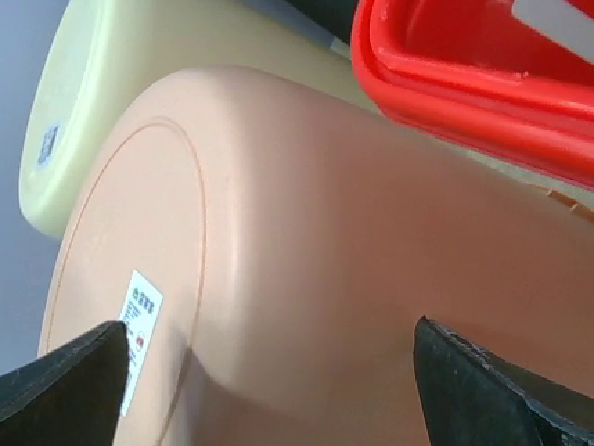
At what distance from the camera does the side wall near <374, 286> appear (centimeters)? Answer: 15
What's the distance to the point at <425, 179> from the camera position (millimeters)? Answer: 173
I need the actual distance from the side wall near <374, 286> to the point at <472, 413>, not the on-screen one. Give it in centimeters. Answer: 5
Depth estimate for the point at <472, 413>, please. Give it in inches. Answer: 4
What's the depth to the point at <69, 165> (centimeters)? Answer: 31
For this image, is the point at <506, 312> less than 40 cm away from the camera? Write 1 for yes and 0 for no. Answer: 1
